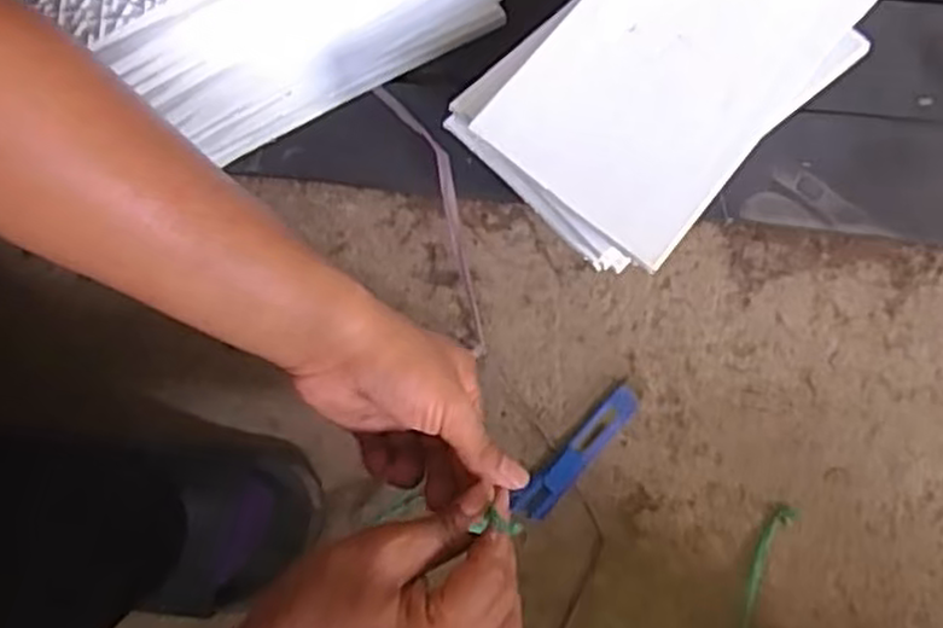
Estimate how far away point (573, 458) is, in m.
0.645
